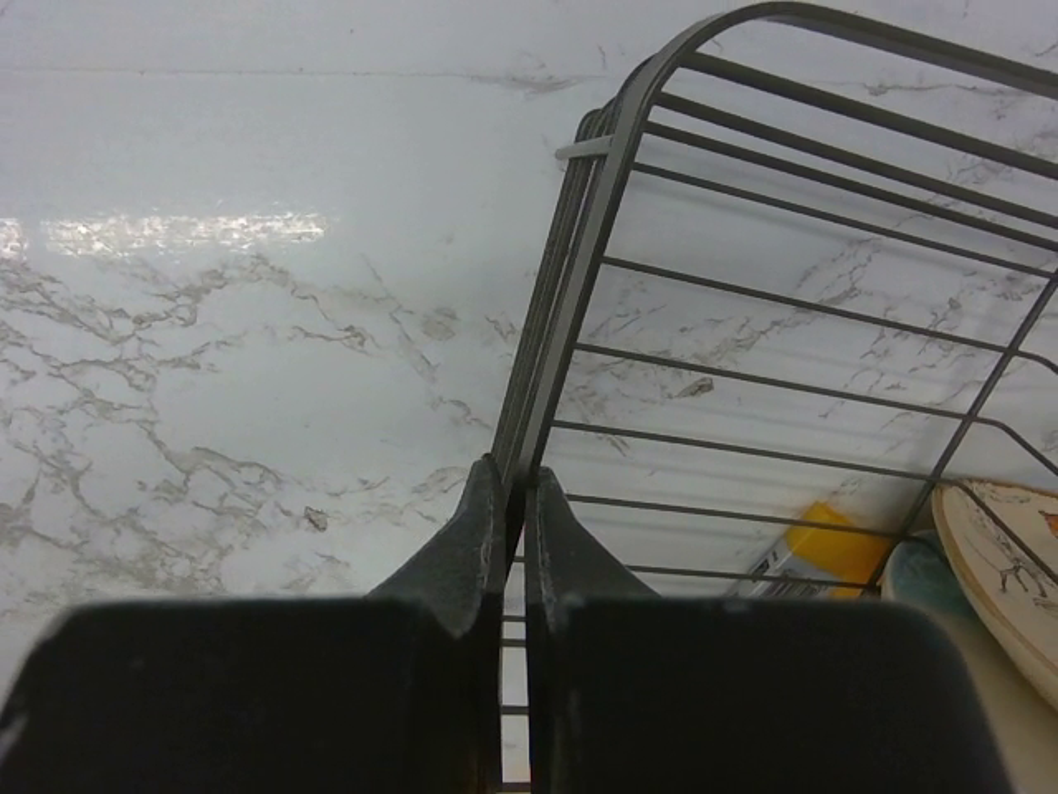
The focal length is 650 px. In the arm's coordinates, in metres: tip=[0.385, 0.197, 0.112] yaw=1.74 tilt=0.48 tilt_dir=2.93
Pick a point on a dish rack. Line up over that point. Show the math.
Dish rack: at (667, 141)
Where the gripper would land: (467, 345)
Gap right in the image ≈ 0.070 m
Gap up in the image ≈ 0.069 m
Image right, in the arm's axes = (cos(yaw), sin(yaw)) = (cos(1.74), sin(1.74)) = (-0.168, 0.986)
Image up, in the arm's axes = (-sin(yaw), cos(yaw)) = (-0.986, -0.168)
Move = gap right × image right + gap up × image up = 0.070 × (-0.168, 0.986) + 0.069 × (-0.986, -0.168) = (-0.080, 0.057) m
Goal = tip + move = (0.385, 0.197) + (-0.080, 0.057) = (0.305, 0.254) m
Length of the move = √((-0.080)² + 0.057²) = 0.098 m
Lined up already (within 0.02 m)? 0.098 ≥ 0.02, so no
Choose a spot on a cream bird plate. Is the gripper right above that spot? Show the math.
Cream bird plate: at (1012, 594)
Where the gripper would land: (467, 345)
Gap right in the image ≈ 0.185 m
Gap up in the image ≈ -0.080 m
Image right, in the arm's axes = (cos(yaw), sin(yaw)) = (cos(1.74), sin(1.74)) = (-0.168, 0.986)
Image up, in the arm's axes = (-sin(yaw), cos(yaw)) = (-0.986, -0.168)
Move = gap right × image right + gap up × image up = 0.185 × (-0.168, 0.986) + (-0.080) × (-0.986, -0.168) = (0.048, 0.196) m
Goal = tip + move = (0.385, 0.197) + (0.048, 0.196) = (0.433, 0.393) m
Length of the move = √(0.048² + 0.196²) = 0.202 m
Lined up (within 0.02 m)? 0.202 ≥ 0.02, so no
